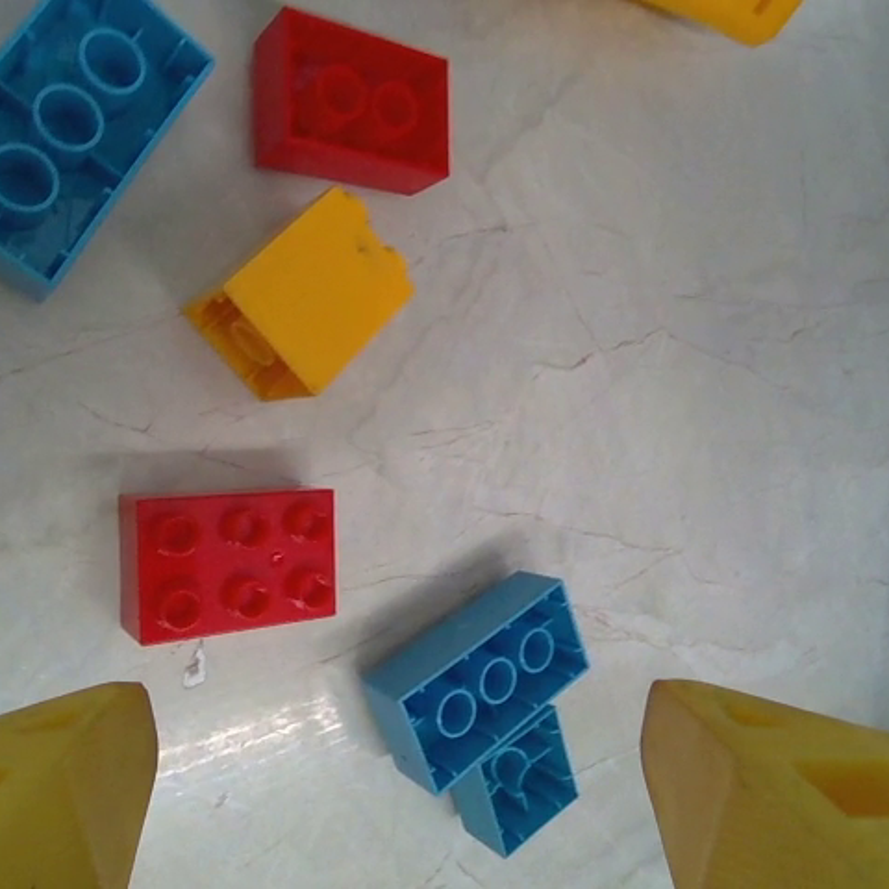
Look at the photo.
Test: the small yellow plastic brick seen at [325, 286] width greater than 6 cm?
No
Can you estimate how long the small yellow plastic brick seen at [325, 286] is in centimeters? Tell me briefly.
4.9 cm, roughly.
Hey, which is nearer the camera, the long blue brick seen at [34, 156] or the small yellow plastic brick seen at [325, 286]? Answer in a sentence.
The long blue brick is nearer the lens.
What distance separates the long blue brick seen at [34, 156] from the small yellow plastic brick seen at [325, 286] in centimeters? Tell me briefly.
About 6.3 cm.
